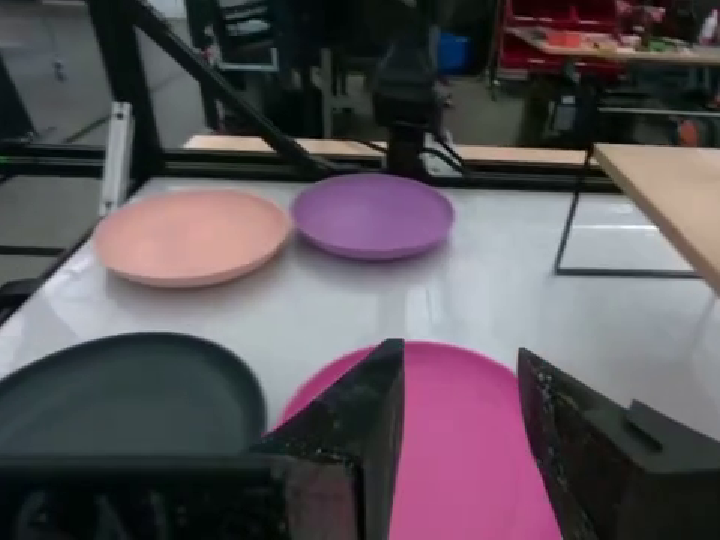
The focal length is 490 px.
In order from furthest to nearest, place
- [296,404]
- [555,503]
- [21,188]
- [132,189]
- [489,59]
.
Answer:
[489,59] > [21,188] > [132,189] > [296,404] > [555,503]

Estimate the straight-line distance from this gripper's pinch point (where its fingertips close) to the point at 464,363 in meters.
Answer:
0.275

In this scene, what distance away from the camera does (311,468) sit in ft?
0.144

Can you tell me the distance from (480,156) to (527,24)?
3546mm

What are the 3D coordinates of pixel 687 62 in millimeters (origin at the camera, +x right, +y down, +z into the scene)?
(1858, -1181, 2579)

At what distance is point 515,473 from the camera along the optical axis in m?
0.312

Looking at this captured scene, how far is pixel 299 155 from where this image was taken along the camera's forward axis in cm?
68.6

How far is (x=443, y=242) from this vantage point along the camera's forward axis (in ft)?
1.846

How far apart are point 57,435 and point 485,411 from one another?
0.954 feet

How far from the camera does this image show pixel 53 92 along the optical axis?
3601 mm

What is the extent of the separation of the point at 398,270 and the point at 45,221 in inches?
91.48

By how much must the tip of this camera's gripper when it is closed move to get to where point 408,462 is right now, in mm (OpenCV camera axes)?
(12, 110, 215)

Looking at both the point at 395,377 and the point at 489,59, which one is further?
the point at 489,59

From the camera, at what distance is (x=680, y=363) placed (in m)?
0.399

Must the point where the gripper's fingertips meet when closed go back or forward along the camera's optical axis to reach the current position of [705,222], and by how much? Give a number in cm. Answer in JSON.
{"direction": "forward", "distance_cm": 19.7}

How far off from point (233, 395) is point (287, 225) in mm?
228

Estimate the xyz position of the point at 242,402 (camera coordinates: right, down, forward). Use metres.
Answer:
(-0.082, 0.094, 0.352)

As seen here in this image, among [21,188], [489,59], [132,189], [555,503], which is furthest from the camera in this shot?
[489,59]

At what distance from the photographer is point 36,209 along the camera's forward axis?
242.0 centimetres

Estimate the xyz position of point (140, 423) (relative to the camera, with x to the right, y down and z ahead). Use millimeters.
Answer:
(-150, 106, 348)

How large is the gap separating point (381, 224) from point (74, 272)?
32.6 cm

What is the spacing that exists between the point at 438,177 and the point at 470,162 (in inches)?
2.98

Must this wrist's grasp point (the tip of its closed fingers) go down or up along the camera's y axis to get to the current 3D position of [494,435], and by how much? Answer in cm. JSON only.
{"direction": "down", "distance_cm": 9.7}

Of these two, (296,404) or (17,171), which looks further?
(17,171)

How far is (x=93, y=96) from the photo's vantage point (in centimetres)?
354.8

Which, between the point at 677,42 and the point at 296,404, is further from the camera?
the point at 677,42

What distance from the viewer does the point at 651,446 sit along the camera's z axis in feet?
0.187
